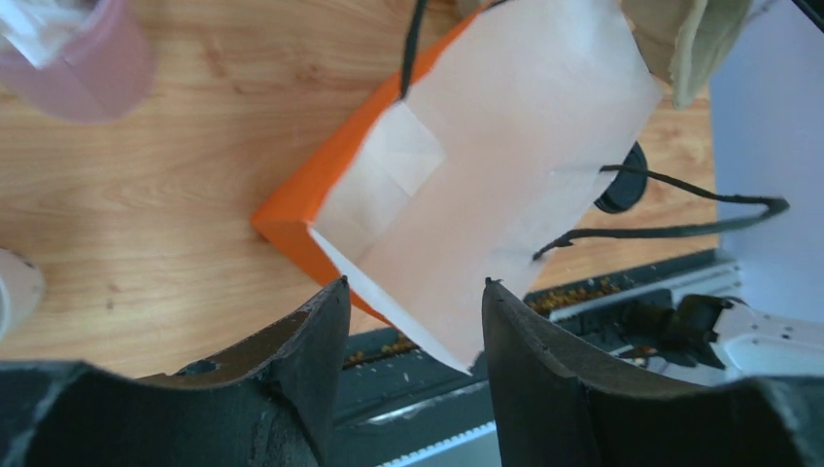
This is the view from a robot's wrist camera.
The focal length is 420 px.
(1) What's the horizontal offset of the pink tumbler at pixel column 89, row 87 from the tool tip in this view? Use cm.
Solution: left: 22 centimeters
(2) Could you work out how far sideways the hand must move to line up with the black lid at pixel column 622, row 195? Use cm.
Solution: right: 22 centimeters
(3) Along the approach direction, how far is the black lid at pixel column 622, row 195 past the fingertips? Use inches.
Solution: 10 inches
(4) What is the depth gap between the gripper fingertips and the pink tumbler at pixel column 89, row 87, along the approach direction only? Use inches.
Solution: 7 inches
